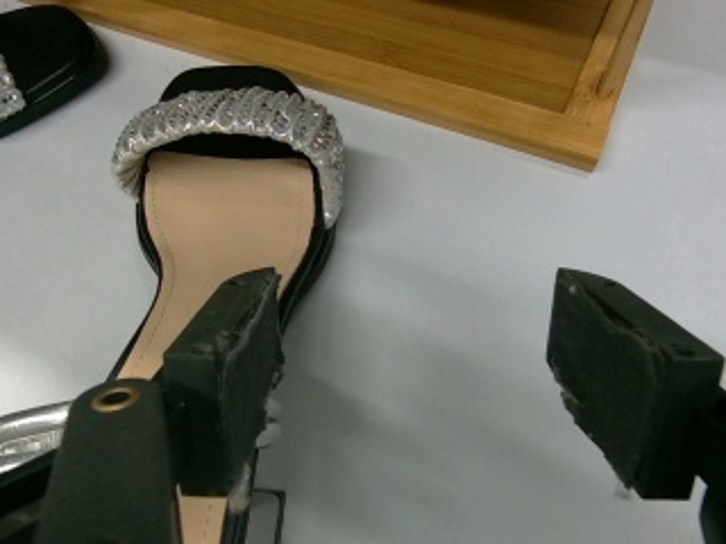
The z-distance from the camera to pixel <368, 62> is 0.247 m.
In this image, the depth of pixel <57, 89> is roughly 0.257 m.
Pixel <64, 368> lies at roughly 0.196 m from the camera.
